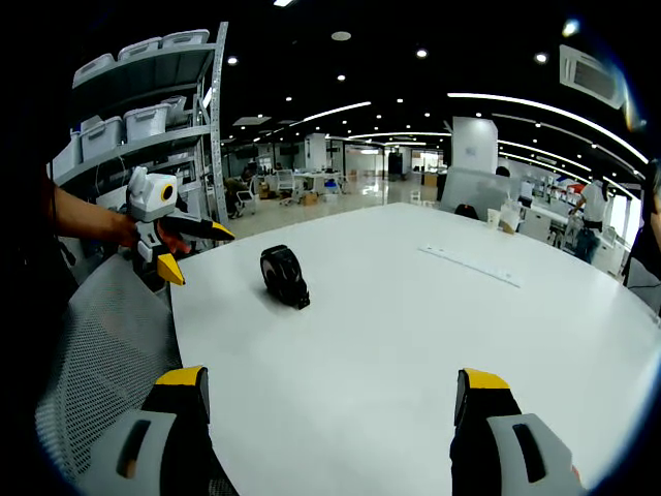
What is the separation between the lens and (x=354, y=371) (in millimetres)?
229

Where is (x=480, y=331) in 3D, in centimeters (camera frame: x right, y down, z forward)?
(22.4, 10.3, 26.7)

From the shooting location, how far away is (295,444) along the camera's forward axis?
0.146 metres

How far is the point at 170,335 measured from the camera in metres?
0.288

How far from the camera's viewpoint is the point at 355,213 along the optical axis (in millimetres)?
909

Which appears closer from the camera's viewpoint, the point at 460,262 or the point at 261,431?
the point at 261,431

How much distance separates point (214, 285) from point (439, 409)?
0.437 meters

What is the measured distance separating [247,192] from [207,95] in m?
1.970

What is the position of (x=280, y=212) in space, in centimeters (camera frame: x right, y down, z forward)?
(-96.1, -92.3, 379.8)

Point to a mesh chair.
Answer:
(115,342)

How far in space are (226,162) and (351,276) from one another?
553.1cm

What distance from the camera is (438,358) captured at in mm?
235

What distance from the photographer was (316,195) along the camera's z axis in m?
4.384

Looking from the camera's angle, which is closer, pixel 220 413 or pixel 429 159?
pixel 220 413

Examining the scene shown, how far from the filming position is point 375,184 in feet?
15.631

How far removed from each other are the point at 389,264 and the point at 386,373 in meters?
0.288

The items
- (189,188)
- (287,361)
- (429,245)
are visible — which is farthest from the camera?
(189,188)

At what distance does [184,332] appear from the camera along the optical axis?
274 mm
